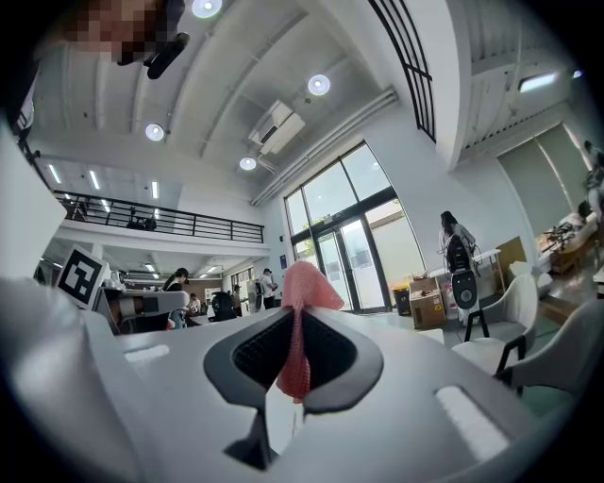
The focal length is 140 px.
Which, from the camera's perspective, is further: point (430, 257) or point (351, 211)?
point (351, 211)

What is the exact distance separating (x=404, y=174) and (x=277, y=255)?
427.9 centimetres

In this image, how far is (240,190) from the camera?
538.4 cm

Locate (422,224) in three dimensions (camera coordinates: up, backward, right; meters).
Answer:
(0.257, -2.186, 2.301)

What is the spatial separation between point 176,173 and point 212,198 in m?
1.630

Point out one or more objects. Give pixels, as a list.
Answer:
- pink cloth [300,321]

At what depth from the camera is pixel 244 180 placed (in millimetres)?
5645

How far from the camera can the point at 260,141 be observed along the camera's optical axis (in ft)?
10.388

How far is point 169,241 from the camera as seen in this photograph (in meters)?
2.958

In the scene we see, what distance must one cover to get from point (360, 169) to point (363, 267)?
2511 millimetres

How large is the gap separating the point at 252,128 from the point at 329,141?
2.427 meters

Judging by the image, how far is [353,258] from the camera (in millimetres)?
3363

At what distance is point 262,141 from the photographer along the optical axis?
3151 millimetres

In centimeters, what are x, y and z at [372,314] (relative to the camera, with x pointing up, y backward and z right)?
(-174.0, -280.6, 165.5)

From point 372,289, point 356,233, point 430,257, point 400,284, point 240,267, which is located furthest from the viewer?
point 240,267

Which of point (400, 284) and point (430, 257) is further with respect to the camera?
point (400, 284)

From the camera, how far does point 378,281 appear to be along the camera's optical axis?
2.847m

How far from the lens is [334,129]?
3.185 meters
